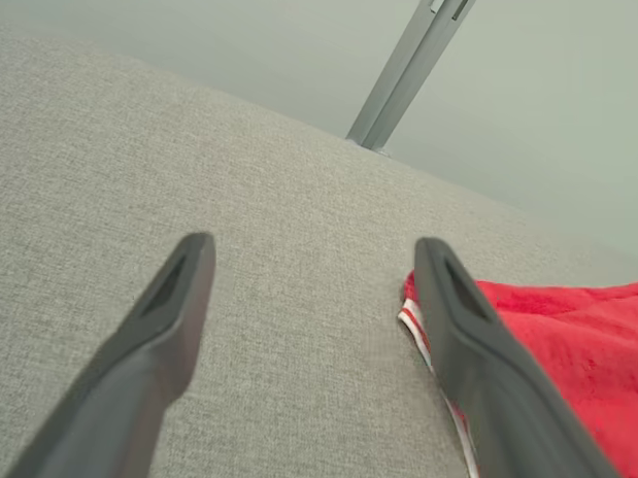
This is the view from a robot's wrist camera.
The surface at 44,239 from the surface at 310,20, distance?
52.6 centimetres.
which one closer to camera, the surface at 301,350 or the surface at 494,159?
The surface at 301,350.
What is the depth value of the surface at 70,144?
25.9 centimetres.
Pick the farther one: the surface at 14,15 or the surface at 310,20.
The surface at 310,20.
